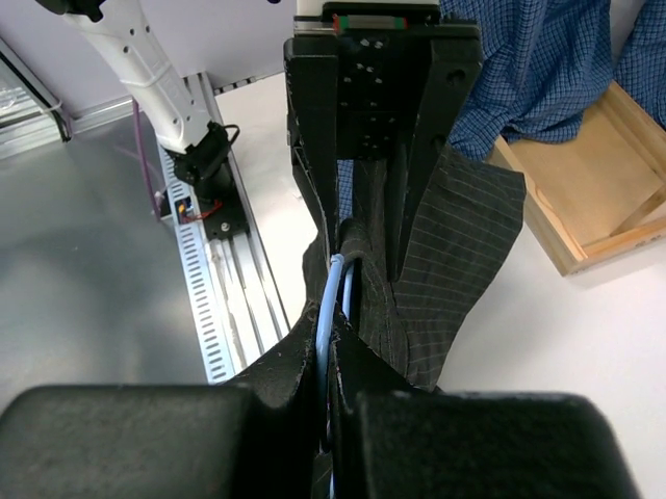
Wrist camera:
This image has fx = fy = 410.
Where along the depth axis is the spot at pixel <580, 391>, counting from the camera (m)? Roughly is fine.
0.51 meters or so.

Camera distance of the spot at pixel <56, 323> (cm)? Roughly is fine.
I'd say 62 centimeters.

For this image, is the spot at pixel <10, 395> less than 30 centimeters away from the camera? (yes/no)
No.

